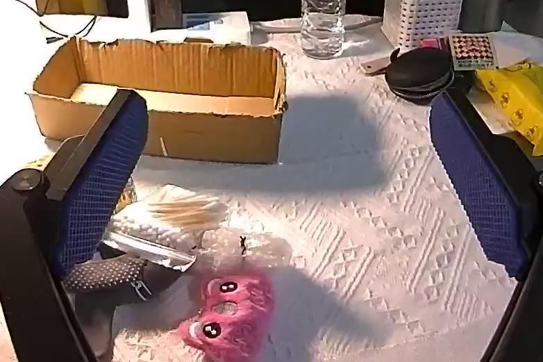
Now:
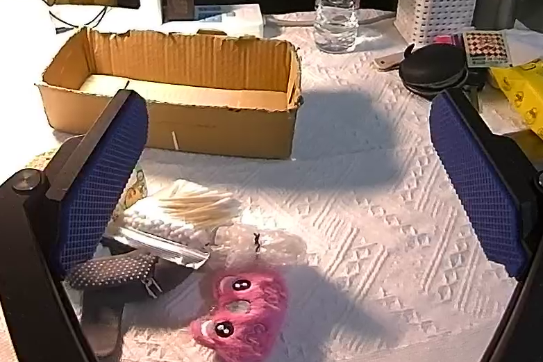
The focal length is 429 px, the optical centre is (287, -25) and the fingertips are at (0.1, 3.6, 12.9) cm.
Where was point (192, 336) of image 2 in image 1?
[181, 337]
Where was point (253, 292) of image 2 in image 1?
[240, 293]
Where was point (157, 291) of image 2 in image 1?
[146, 294]
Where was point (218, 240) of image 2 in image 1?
[205, 243]
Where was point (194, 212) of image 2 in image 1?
[182, 216]
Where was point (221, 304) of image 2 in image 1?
[208, 306]
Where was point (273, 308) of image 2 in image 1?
[259, 309]
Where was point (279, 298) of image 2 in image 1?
[266, 299]
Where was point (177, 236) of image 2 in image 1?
[165, 240]
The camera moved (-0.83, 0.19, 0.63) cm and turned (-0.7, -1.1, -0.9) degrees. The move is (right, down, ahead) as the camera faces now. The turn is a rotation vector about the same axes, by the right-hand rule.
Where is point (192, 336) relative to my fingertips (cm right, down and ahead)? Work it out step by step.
In image 1: (181, 337)
Lens distortion: too large to triangulate
Estimated depth ≈ 20.2 cm
Right of the camera ≈ -6.2 cm
Down from the camera ≈ 23.8 cm
From the fingertips = (right, down, depth) - fingertips = (-6.2, 23.8, 20.2) - (0.1, 3.6, 12.9) = (-6.3, 20.2, 7.3) cm
Would the fingertips close on that exact spot? no
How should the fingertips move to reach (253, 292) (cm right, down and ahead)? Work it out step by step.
In image 1: (240, 293)
Lens distortion: too large to triangulate
Estimated depth ≈ 21.9 cm
Right of the camera ≈ -2.2 cm
Down from the camera ≈ 20.2 cm
From the fingertips = (right, down, depth) - fingertips = (-2.2, 20.2, 21.9) - (0.1, 3.6, 12.9) = (-2.3, 16.6, 9.0) cm
Would the fingertips close on that exact spot? no
